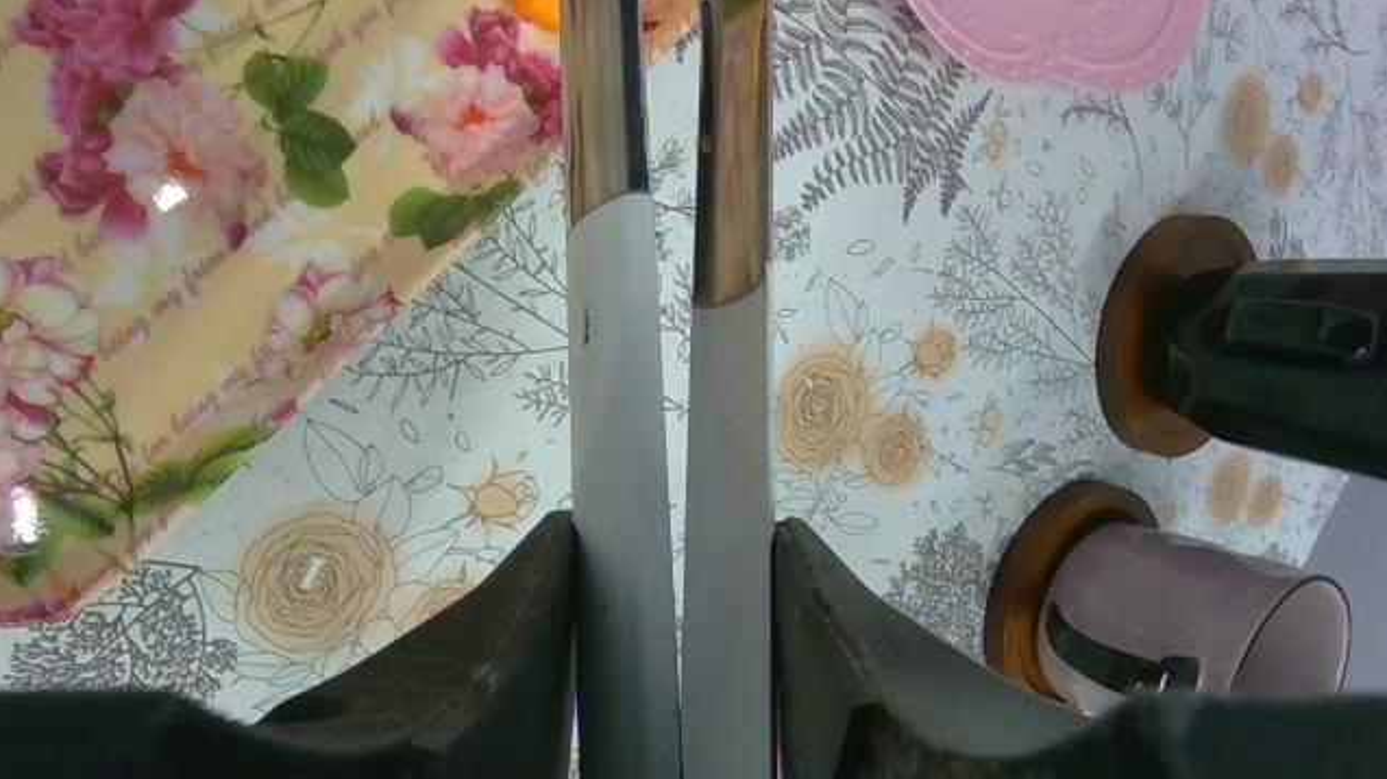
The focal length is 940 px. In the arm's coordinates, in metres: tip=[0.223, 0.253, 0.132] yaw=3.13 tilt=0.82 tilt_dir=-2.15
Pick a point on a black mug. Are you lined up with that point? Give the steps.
Black mug: at (1348, 364)
Where the gripper would land if it went straight down: (677, 539)
Gap right in the picture: about 0.290 m
Gap up in the picture: about 0.000 m
Picture right, in the arm's axes = (cos(yaw), sin(yaw)) = (cos(3.13), sin(3.13)) = (-1.000, 0.012)
Picture up, in the arm's axes = (-sin(yaw), cos(yaw)) = (-0.012, -1.000)
Move = gap right * picture right + gap up * picture up = 0.290 * (-1.000, 0.012) + 0.000 * (-0.012, -1.000) = (-0.290, 0.003) m
Goal = tip + move = (0.223, 0.253) + (-0.290, 0.003) = (-0.067, 0.256) m
Distance to move = sqrt((-0.290)^2 + 0.003^2) = 0.290 m
Lined up (within 0.02 m)? 0.290 >= 0.02, so no
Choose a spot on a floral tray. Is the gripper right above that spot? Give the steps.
Floral tray: at (151, 118)
Where the gripper would land if it went straight down: (677, 539)
Gap right in the picture: about -0.064 m
Gap up in the picture: about 0.072 m
Picture right, in the arm's axes = (cos(yaw), sin(yaw)) = (cos(3.13), sin(3.13)) = (-1.000, 0.012)
Picture up, in the arm's axes = (-sin(yaw), cos(yaw)) = (-0.012, -1.000)
Move = gap right * picture right + gap up * picture up = -0.064 * (-1.000, 0.012) + 0.072 * (-0.012, -1.000) = (0.063, -0.073) m
Goal = tip + move = (0.223, 0.253) + (0.063, -0.073) = (0.286, 0.180) m
Distance to move = sqrt(0.063^2 + (-0.073)^2) = 0.096 m
Lined up (within 0.02 m)? 0.096 >= 0.02, so no
